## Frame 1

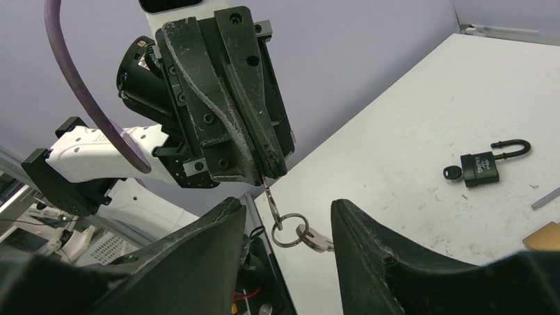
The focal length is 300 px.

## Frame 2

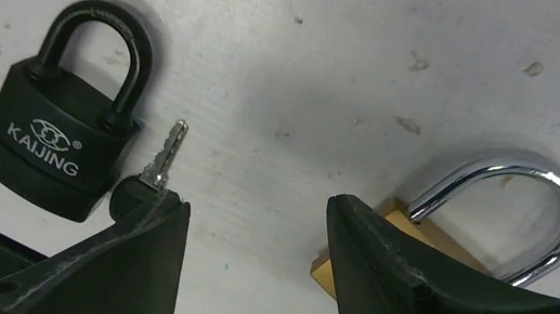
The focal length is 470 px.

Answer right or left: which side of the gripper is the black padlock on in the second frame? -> left
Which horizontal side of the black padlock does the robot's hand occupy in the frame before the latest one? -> left
